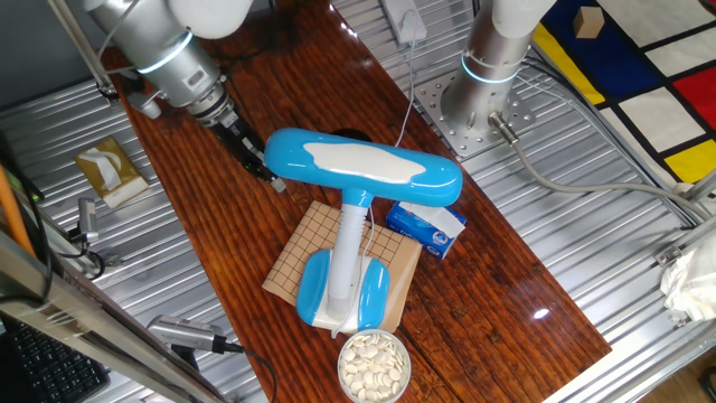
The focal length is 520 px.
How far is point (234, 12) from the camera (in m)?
0.65
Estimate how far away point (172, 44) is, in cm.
74.9
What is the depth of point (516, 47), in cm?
98.9
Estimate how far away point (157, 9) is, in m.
0.70
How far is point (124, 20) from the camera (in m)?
0.71
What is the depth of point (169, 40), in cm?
74.5
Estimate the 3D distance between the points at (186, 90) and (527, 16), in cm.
60.0
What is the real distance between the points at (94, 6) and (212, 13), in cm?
18.5
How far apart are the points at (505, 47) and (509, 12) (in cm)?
9.0
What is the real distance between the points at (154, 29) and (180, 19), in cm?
11.6
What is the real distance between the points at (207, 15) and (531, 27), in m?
0.60
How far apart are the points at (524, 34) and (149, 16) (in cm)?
65.1
